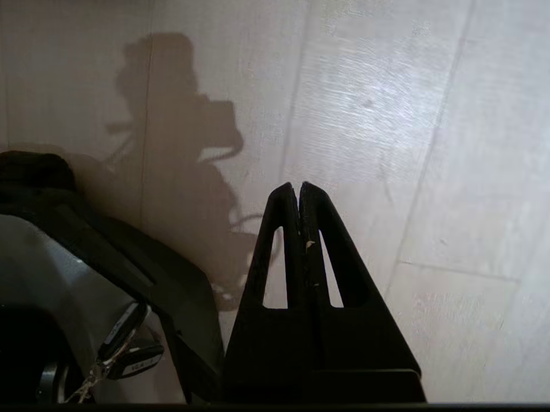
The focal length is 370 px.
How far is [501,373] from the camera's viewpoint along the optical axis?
0.678m

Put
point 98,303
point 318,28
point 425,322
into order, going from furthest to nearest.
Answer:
point 425,322 > point 318,28 > point 98,303

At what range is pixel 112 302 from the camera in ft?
1.167

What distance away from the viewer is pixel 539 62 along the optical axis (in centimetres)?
50.5

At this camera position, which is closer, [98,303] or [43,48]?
[98,303]

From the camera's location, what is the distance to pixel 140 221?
585 mm

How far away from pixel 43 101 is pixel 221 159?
27.1 cm

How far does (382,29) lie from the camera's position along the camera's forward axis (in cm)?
49.2

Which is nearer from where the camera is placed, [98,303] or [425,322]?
[98,303]

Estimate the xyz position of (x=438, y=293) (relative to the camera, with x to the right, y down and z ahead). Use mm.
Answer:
(275, 148, 625)

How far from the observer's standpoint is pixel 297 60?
1.661 ft

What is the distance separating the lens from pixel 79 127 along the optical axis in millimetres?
538

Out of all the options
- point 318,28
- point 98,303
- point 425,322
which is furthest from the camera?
point 425,322

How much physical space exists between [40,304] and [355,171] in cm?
43.3

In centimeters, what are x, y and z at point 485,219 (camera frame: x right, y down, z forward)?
(32.9, 2.1, 58.1)

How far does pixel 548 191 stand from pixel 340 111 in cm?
34.5

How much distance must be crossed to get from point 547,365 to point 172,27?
2.770 feet

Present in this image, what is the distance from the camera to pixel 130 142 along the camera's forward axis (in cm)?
54.5

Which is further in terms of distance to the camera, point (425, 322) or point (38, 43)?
point (425, 322)

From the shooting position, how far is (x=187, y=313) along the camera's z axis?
0.421 meters

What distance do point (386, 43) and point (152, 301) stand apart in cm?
43.7

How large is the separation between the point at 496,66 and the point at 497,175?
0.516 ft

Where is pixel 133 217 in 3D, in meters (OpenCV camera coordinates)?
(-0.226, 0.017, 0.582)
